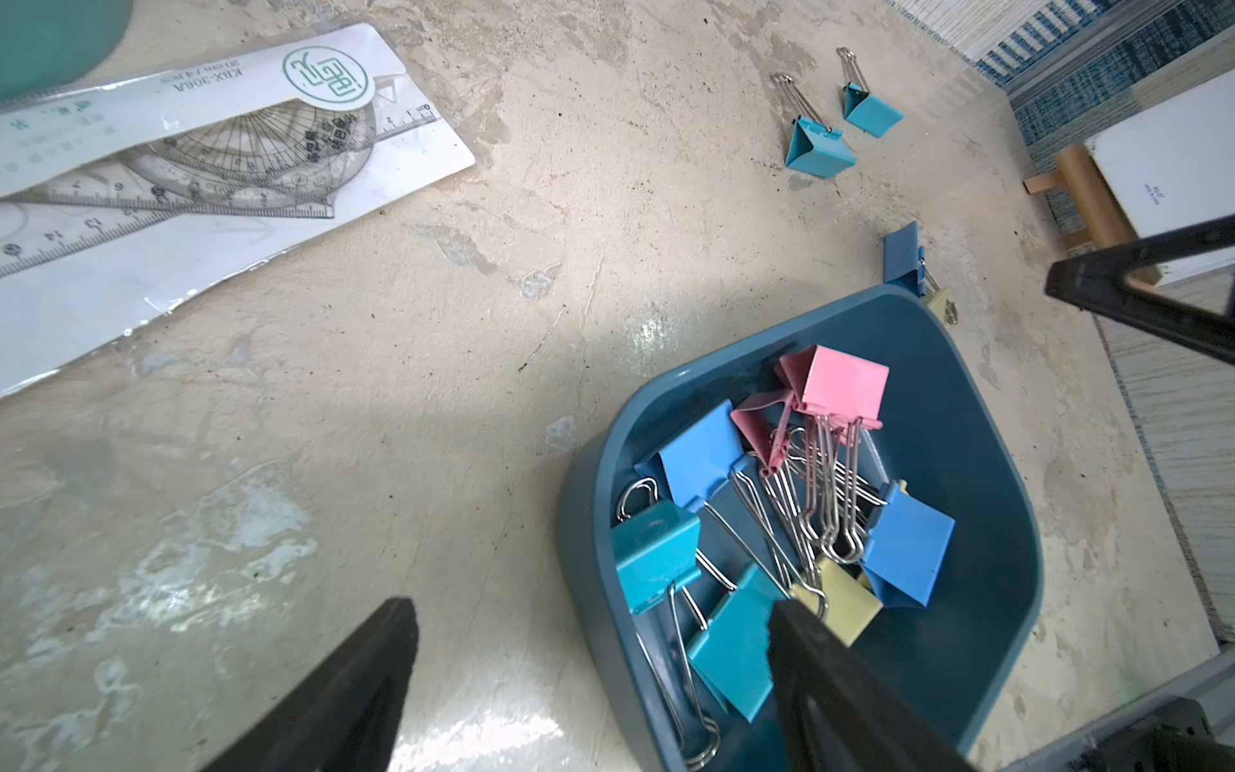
xyz of the blue clip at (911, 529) relative to the camera, in millimeters, axes x forward, y left, z up. Answer: (216, -154, -72)
